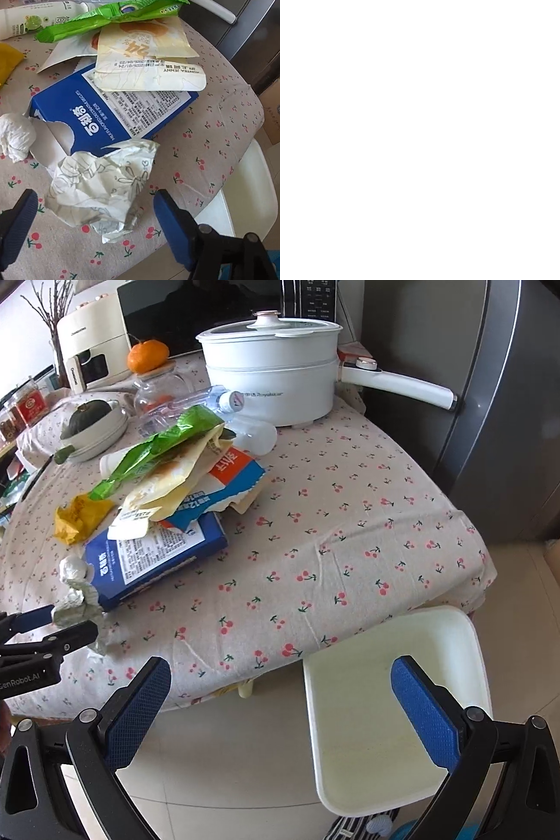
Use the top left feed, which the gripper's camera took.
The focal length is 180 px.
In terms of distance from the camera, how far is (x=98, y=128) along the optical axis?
0.14 metres

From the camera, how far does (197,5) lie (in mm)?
508

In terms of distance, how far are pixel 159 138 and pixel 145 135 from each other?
2.04 inches

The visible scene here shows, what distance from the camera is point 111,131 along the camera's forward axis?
148mm

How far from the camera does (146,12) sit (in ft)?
0.42

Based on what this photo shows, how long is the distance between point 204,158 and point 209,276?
185 millimetres

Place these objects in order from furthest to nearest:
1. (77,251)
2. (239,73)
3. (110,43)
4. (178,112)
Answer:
(239,73) → (178,112) → (110,43) → (77,251)

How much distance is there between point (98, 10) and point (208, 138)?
0.20 m

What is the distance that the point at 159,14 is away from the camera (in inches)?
5.16

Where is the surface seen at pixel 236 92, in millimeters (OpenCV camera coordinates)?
(200, -92, 329)

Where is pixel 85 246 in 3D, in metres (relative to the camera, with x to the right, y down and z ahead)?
(-0.040, 0.087, 0.125)

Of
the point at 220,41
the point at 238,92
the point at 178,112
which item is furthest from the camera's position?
the point at 220,41

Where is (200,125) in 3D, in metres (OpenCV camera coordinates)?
(0.086, -0.021, 0.248)

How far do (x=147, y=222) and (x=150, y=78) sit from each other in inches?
4.90

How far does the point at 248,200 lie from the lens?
41.7 cm

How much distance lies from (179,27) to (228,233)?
12.23 inches

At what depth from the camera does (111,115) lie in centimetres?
15.1

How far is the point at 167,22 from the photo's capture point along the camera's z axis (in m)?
0.17

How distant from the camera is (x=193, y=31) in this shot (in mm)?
411

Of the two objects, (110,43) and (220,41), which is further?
(220,41)

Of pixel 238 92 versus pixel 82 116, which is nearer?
pixel 82 116

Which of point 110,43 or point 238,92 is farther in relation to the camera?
point 238,92
